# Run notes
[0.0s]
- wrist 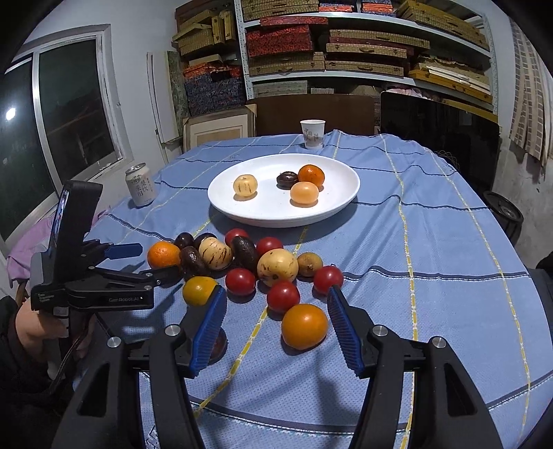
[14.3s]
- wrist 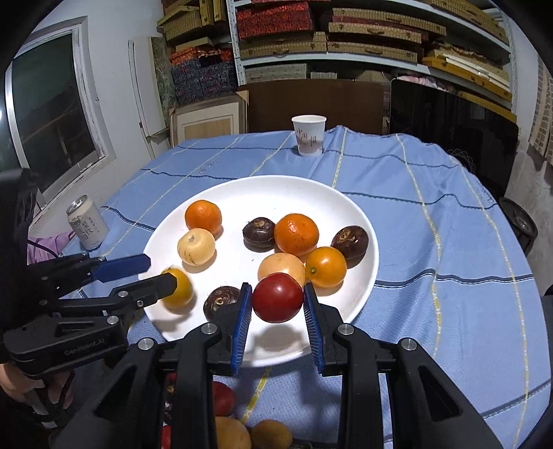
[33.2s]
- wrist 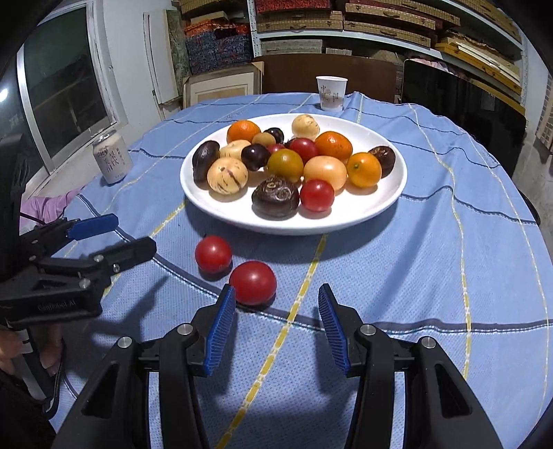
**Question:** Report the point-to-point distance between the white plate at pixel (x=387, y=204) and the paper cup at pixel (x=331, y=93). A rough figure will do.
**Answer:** Going straight from the white plate at pixel (x=387, y=204) to the paper cup at pixel (x=331, y=93) covers 380 millimetres.

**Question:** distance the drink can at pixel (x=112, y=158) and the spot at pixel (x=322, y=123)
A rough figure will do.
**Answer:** Measured in 3D, the distance from the drink can at pixel (x=112, y=158) to the spot at pixel (x=322, y=123) is 359 millimetres.

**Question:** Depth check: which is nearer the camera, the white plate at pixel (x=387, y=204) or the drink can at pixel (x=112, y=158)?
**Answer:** Checking the white plate at pixel (x=387, y=204) against the drink can at pixel (x=112, y=158), the one with less depth is the white plate.

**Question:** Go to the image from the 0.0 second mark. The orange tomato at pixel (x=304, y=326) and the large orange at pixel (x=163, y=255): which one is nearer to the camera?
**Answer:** Of the orange tomato at pixel (x=304, y=326) and the large orange at pixel (x=163, y=255), the lower depth value goes to the orange tomato.

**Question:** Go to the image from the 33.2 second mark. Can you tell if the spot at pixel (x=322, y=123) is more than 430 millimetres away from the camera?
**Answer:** no

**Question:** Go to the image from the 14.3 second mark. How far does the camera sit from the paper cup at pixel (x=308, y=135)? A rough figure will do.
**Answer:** The picture puts the paper cup at pixel (x=308, y=135) at a depth of 400 millimetres.

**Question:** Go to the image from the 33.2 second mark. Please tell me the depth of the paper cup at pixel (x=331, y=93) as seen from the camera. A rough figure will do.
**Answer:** The paper cup at pixel (x=331, y=93) lies at roughly 389 millimetres from the camera.

